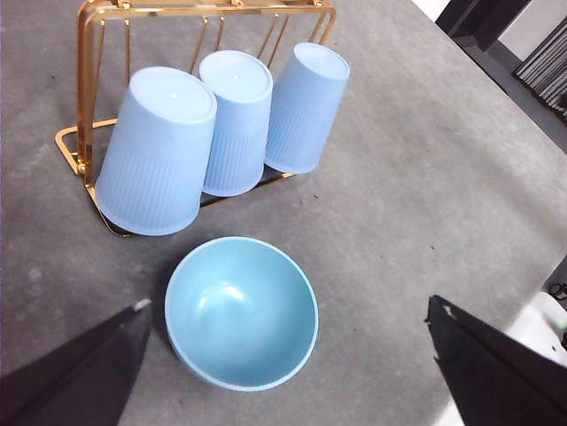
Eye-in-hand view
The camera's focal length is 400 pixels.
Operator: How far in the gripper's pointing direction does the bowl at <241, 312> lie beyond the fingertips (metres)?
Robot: Roughly 0.193 m.
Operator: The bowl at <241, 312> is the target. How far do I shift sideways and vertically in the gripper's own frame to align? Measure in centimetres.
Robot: Left by 4.4 cm, then down by 13.3 cm.
